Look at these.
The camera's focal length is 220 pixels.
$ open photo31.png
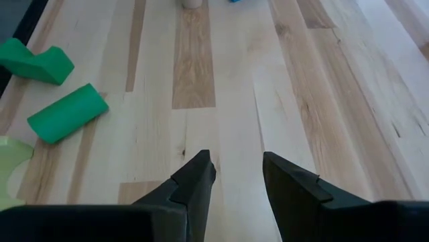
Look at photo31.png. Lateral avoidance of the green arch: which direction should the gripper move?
Right
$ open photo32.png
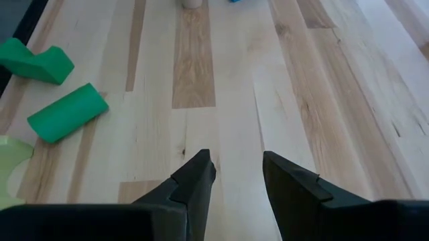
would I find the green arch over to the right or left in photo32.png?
Left
